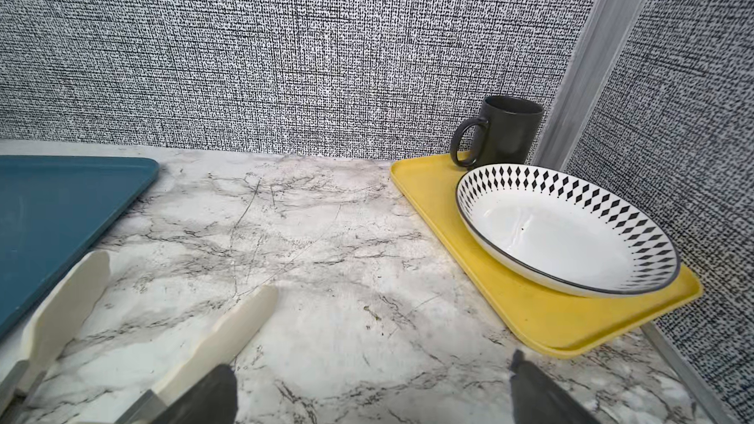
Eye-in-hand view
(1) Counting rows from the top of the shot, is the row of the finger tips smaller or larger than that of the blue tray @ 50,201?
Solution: Larger.
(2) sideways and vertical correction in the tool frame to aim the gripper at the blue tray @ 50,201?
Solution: Left 14.2 inches; down 1.4 inches.
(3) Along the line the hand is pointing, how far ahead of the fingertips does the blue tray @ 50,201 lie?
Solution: 8.8 inches.
